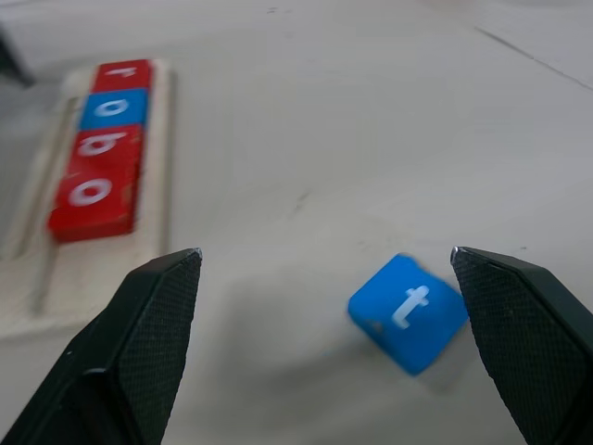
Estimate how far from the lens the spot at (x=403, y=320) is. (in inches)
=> ~4.6 inches
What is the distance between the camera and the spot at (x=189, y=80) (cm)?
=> ~21.6 centimeters
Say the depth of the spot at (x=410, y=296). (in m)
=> ~0.120 meters
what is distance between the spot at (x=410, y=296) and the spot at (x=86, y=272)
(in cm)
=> ~11.6 centimeters
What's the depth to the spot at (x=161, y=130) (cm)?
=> ~18.7 centimeters
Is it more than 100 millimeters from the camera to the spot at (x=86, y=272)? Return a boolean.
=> true
